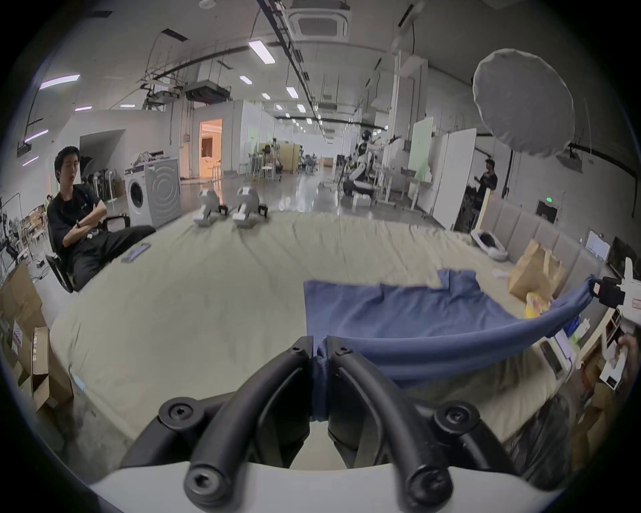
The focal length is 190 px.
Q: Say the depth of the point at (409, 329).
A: 38.3 centimeters
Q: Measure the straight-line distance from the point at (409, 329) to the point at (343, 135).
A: 723.7 centimeters
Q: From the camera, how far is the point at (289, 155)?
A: 601.9 centimeters
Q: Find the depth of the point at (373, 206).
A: 364.1 centimeters
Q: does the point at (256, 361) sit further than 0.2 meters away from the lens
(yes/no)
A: Yes
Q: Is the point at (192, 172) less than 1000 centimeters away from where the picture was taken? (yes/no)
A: Yes
